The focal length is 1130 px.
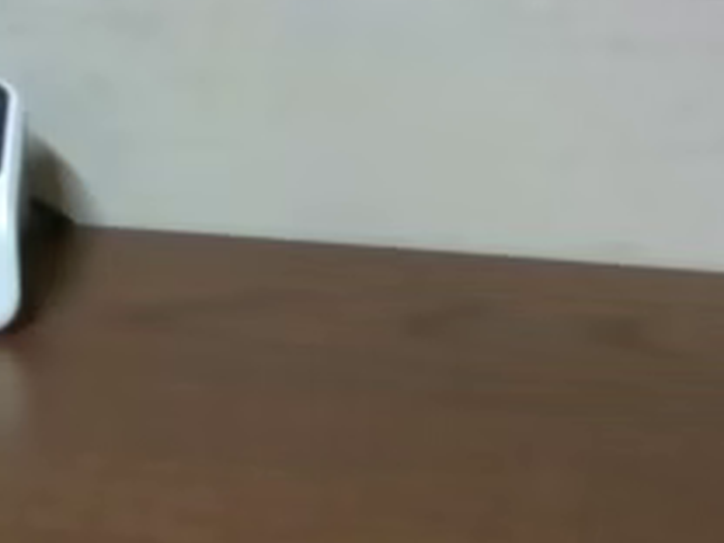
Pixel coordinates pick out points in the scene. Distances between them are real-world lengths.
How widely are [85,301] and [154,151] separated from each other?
104 mm

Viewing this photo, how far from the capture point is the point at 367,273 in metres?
0.58

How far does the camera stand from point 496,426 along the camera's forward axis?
455mm

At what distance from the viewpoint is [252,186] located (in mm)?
607

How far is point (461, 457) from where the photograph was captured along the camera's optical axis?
16.99 inches

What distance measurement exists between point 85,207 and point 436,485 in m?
0.29

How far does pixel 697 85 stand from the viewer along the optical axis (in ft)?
1.89

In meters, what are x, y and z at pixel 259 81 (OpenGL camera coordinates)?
(-0.053, 0.095, -0.584)

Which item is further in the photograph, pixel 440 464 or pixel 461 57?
pixel 461 57

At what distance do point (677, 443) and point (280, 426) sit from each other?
156mm

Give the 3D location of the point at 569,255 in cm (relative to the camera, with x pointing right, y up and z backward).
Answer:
(10.9, 0.7, -61.4)

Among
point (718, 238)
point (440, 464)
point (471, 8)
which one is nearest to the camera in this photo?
point (440, 464)

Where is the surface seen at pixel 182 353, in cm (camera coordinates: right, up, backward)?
(-8.0, -3.6, -49.4)

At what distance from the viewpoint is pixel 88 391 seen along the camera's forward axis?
45.9 centimetres

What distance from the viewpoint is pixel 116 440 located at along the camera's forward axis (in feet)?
1.40

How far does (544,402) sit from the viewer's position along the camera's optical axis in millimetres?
475

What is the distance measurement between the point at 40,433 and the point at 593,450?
21.6cm

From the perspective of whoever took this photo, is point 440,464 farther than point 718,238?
No

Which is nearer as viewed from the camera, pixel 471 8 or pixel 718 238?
pixel 471 8

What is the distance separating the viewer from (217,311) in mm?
532

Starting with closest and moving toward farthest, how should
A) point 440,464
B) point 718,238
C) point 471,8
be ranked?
point 440,464 < point 471,8 < point 718,238

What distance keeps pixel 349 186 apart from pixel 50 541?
0.947 ft

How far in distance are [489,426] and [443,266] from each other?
15.3 cm
